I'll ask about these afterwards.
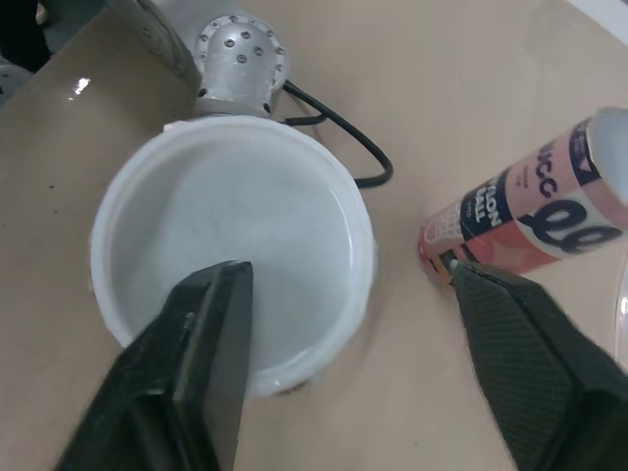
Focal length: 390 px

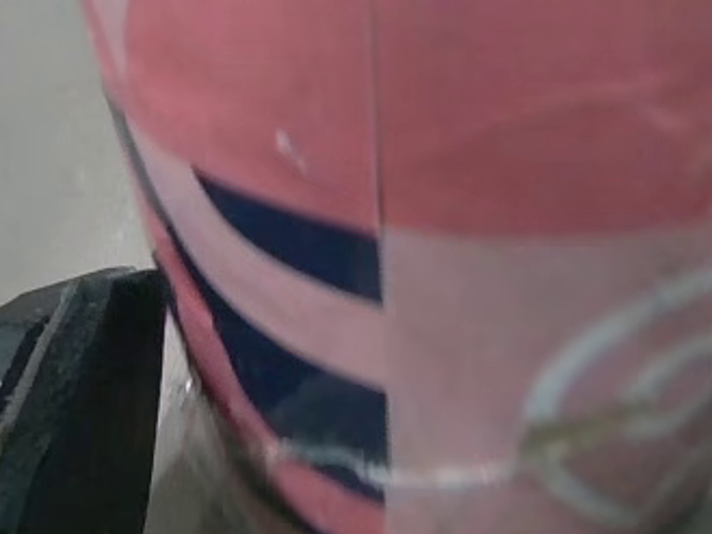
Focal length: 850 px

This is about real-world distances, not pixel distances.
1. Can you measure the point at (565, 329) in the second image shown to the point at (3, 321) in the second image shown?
About 1.9 inches
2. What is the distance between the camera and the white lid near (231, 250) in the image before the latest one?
About 4.1 inches
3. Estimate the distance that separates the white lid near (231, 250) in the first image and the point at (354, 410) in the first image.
About 7.0 inches
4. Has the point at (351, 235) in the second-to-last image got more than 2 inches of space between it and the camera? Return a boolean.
True
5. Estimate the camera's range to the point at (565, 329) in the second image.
About 2.3 inches
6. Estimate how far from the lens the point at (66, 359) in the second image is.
About 2.8 inches
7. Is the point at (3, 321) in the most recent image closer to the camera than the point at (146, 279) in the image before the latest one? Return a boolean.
True
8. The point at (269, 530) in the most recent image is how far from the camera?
About 3.4 inches
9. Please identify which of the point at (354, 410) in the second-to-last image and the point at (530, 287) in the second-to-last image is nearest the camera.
The point at (530, 287) in the second-to-last image
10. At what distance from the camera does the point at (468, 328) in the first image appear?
About 3.8 inches
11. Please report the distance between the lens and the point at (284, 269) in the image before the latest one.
About 4.1 inches
